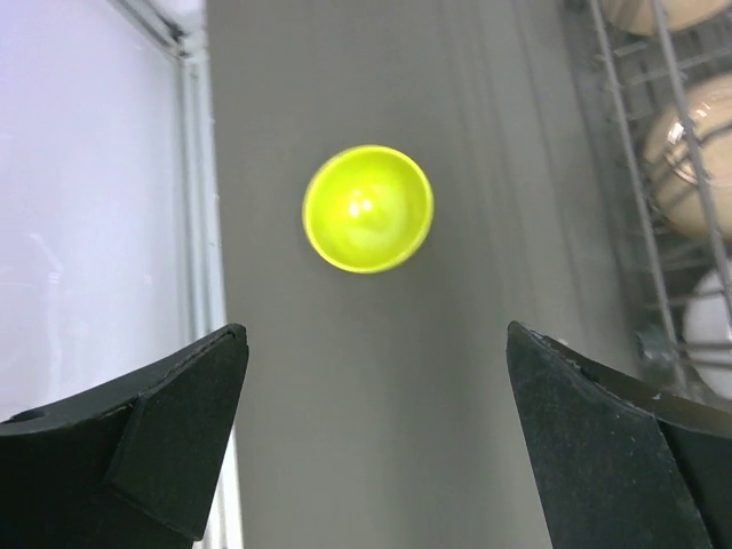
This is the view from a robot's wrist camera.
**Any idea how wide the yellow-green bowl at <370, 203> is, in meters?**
0.113 m

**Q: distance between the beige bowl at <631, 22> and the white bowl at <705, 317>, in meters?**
0.236 m

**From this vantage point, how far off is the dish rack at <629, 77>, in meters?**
0.395 m

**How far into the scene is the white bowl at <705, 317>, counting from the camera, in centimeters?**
27.9 cm

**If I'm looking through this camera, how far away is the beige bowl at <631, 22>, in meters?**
0.348 m

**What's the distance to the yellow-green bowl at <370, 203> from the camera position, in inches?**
16.3 in

